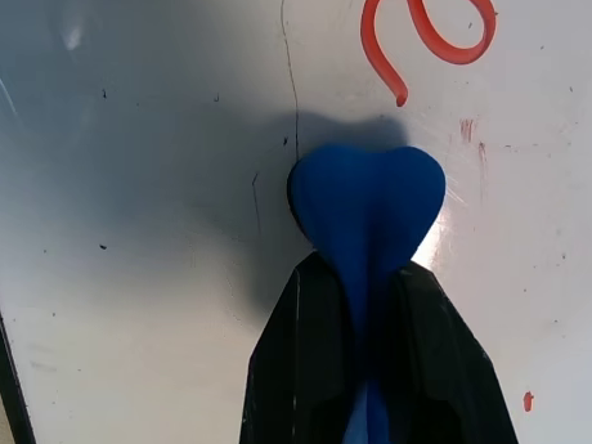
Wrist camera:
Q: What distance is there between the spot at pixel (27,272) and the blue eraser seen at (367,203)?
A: 0.083 m
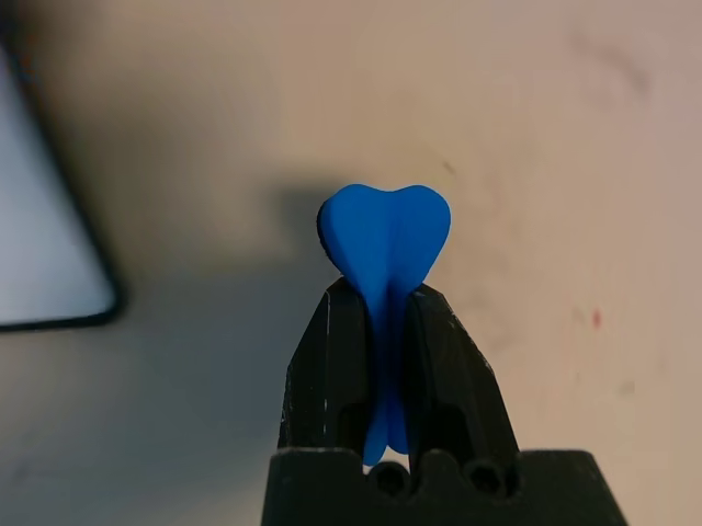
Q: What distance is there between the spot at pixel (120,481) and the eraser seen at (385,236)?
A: 0.125 m
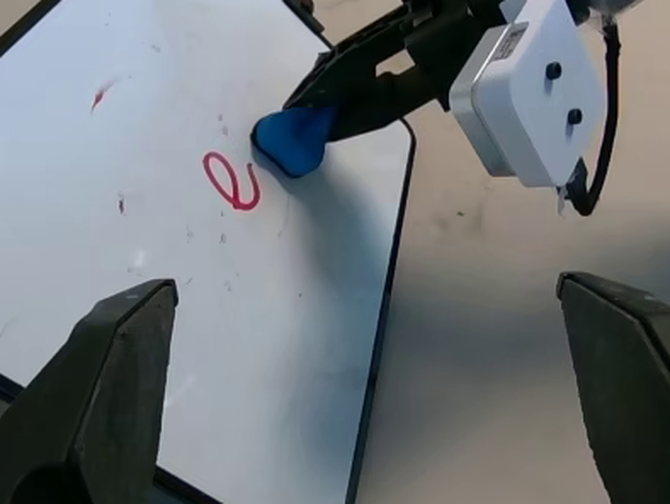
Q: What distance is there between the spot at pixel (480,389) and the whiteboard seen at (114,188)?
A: 0.189 m
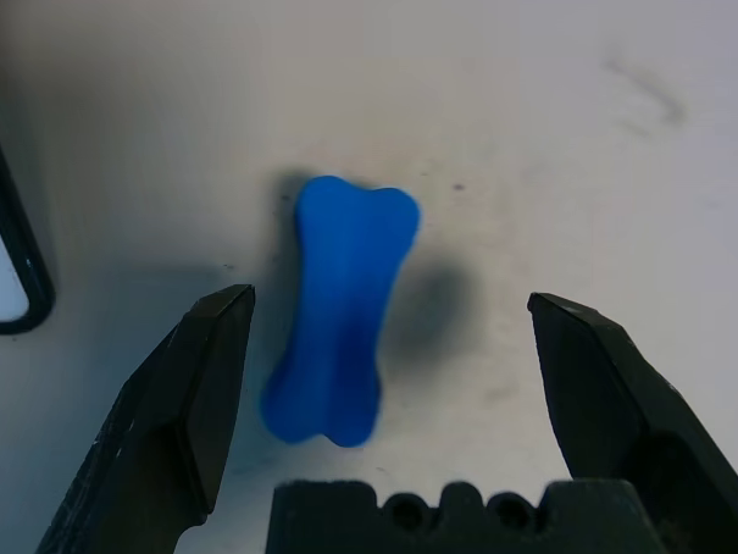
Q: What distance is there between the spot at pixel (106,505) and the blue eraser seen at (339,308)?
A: 0.081 m
